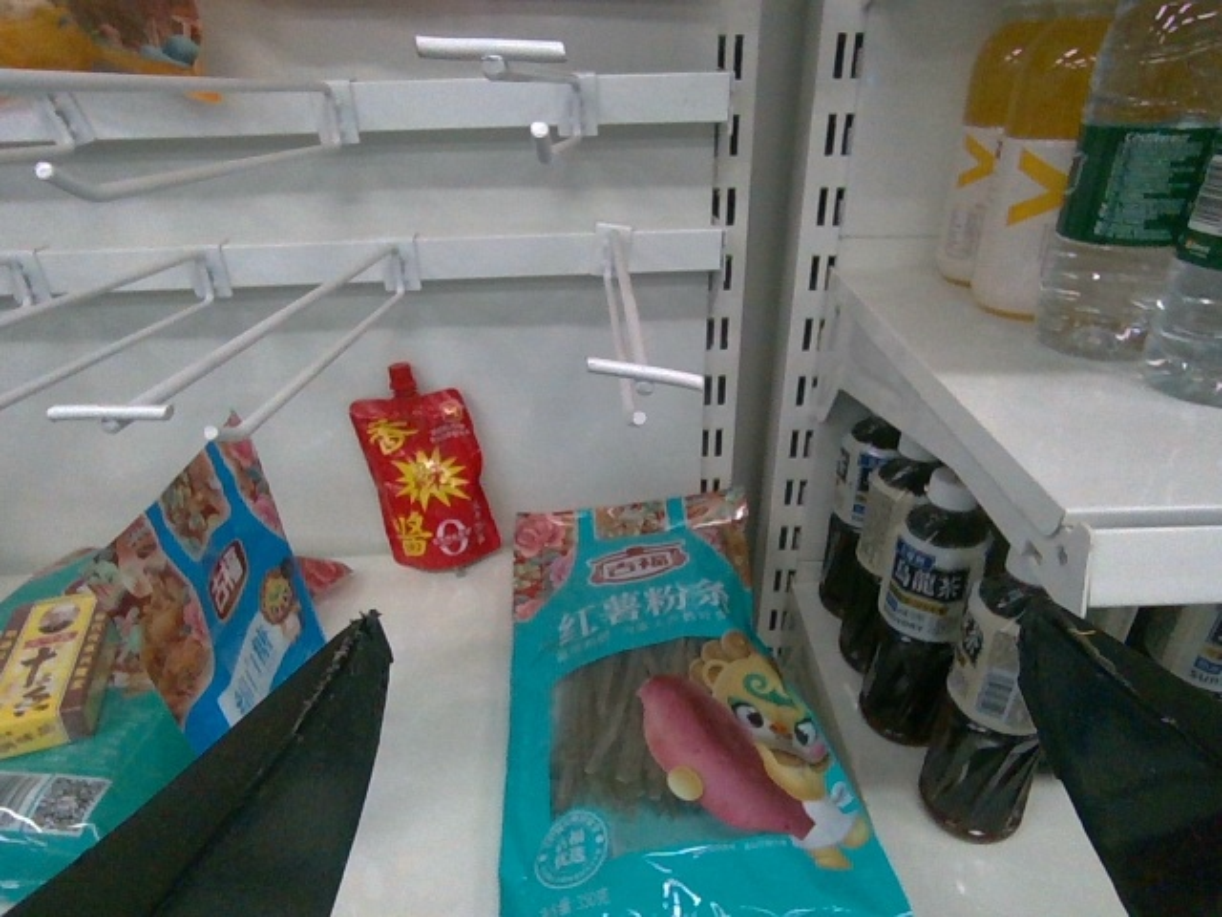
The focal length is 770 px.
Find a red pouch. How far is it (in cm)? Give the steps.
Pixel: (424, 480)
Edge pixels: (395, 366), (457, 568)
Size in the image = sqrt((457 - 395)^2 + (568 - 366)^2) = 211 px
Actual size ≈ 17.6 cm
Depth = focal length * actual size / size in the image = 770 * 17.6 / 211 = 64.2 cm
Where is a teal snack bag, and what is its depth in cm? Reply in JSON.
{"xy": [669, 747], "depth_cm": 43.1}
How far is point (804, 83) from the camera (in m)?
0.530
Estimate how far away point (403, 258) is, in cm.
52.1
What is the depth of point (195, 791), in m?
0.069
